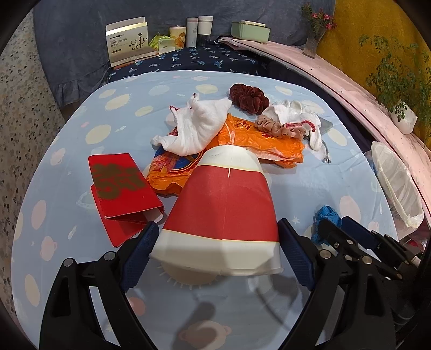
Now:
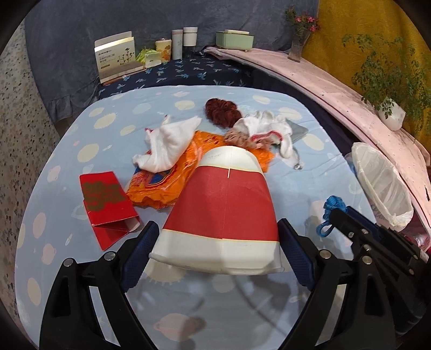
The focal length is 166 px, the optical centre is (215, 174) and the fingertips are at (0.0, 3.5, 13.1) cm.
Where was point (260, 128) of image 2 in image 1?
[291, 117]
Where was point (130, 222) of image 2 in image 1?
[150, 214]
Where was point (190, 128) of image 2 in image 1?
[222, 109]
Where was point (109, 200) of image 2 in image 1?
[125, 186]
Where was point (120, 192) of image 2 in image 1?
[139, 178]
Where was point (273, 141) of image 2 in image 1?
[305, 131]
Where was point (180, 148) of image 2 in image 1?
[215, 128]
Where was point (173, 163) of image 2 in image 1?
[203, 145]
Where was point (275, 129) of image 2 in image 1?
[308, 118]
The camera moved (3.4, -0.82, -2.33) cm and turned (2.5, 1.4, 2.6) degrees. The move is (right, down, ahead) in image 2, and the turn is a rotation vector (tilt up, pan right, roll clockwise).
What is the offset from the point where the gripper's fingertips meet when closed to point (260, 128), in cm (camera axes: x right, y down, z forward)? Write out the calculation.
In image 1: (291, 117)
Lens distortion: too large to triangulate
Estimated depth ≈ 25.6 cm
Right of the camera ≈ 7.3 cm
Down from the camera ≈ -7.6 cm
From the fingertips = (right, down, depth) - fingertips = (7.3, -7.6, 25.6) - (0.0, 3.5, 13.1) = (7.3, -11.1, 12.5) cm
Would the fingertips close on that exact spot? no
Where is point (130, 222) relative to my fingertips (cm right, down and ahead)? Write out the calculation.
In image 1: (150, 214)
Lens distortion: too large to triangulate
Estimated depth ≈ 16.7 cm
Right of the camera ≈ -9.9 cm
Down from the camera ≈ 5.5 cm
From the fingertips = (right, down, depth) - fingertips = (-9.9, 5.5, 16.7) - (0.0, 3.5, 13.1) = (-9.9, 2.0, 3.6) cm
Would the fingertips close on that exact spot? no
